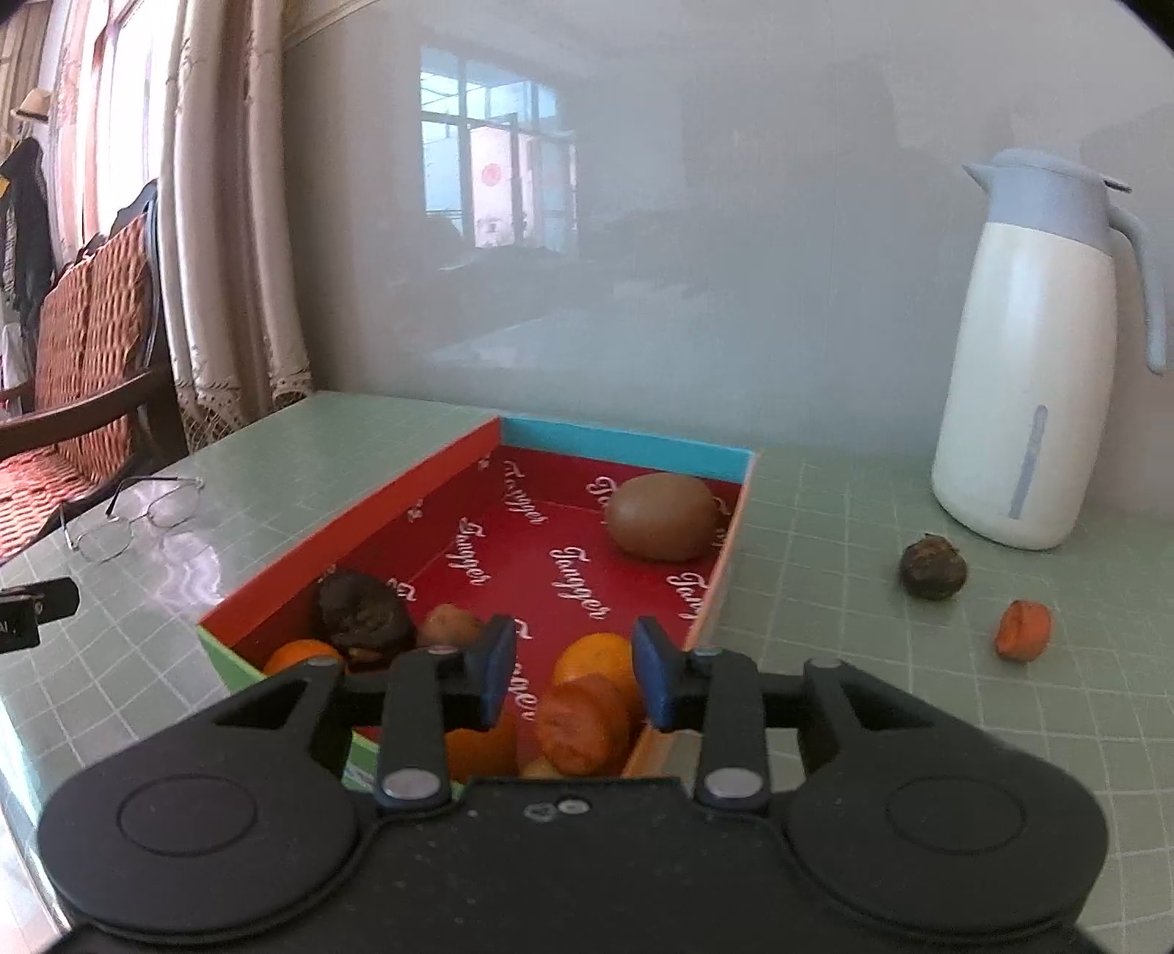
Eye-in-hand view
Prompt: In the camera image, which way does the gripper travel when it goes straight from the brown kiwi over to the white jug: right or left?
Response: Right

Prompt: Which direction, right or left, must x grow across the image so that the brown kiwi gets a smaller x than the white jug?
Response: Right

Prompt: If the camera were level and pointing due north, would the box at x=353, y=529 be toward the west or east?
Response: West

